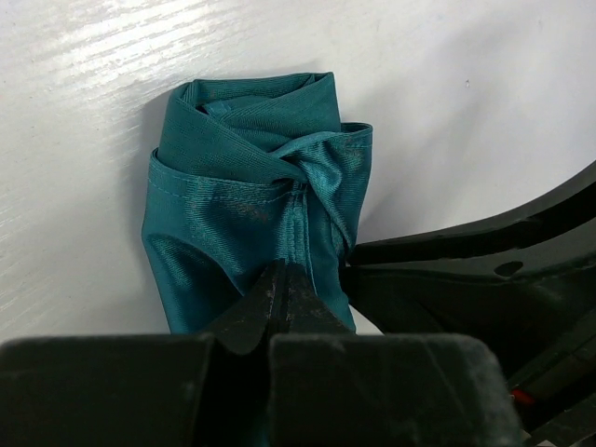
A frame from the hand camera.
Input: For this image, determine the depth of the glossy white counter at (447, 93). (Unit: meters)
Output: about 0.211 m
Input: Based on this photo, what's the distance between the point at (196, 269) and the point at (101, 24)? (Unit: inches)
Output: about 3.2 in
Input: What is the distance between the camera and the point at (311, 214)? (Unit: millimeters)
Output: about 143 mm
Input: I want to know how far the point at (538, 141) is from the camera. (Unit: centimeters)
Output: about 29.6 cm
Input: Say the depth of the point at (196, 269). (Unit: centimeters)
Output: about 12.9 cm
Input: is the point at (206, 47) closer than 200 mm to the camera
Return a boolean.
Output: true
